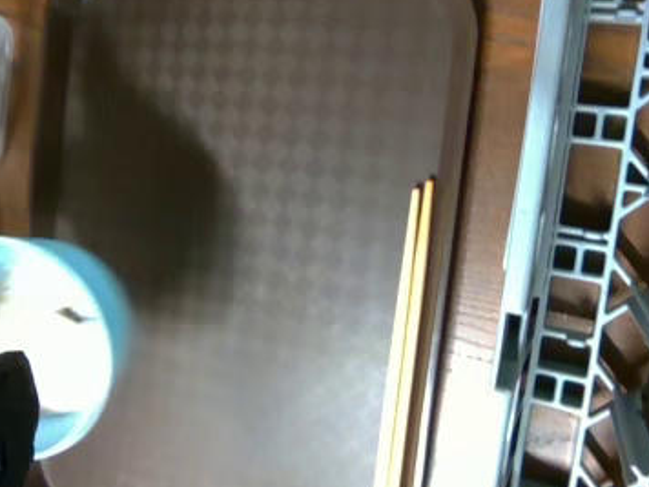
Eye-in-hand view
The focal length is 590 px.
range to the chopstick at pixel (392, 460) from gripper tips - 28 cm
